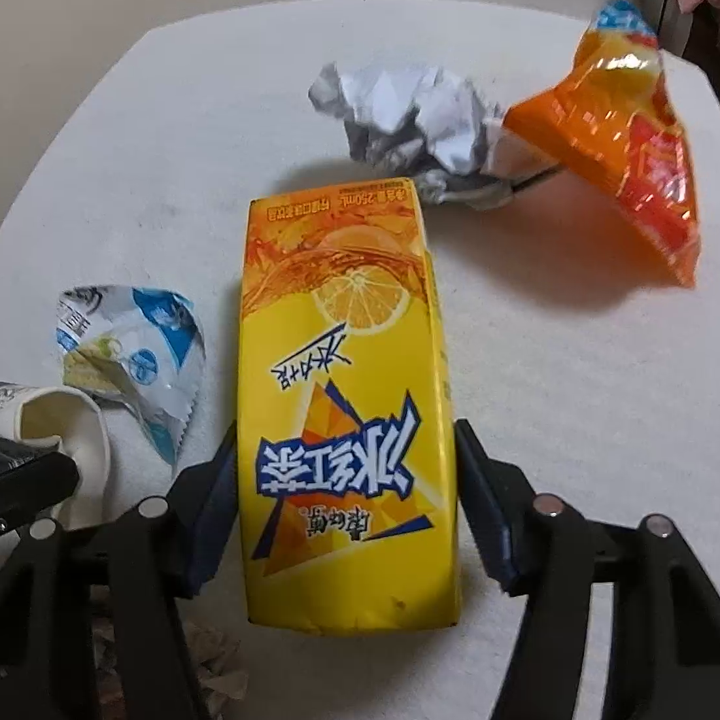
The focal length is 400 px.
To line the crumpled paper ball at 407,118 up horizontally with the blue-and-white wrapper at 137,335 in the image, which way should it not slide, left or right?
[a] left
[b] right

b

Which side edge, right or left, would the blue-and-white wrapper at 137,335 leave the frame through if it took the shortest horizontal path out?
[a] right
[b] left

b

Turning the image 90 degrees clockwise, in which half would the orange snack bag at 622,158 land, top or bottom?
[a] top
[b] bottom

b

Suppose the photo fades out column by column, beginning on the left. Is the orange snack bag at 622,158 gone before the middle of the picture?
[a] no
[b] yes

a

